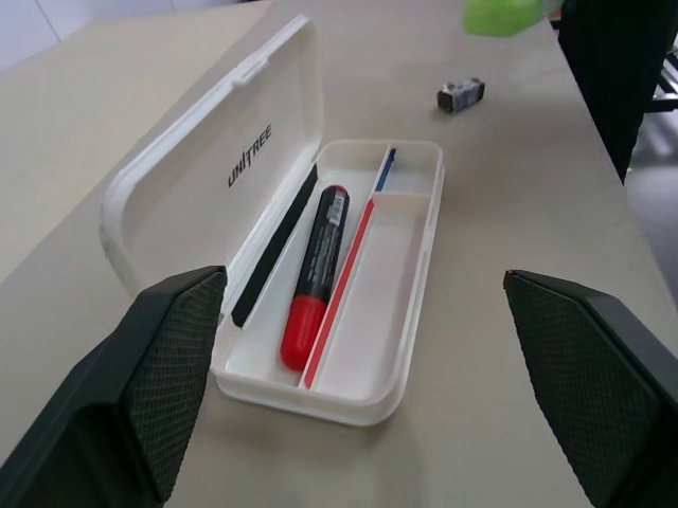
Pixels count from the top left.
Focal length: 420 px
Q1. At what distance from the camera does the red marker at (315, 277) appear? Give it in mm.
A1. The camera is 216 mm from the red marker at (315, 277).

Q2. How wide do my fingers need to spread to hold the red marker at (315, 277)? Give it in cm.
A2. Around 1.8 cm, I'd say.

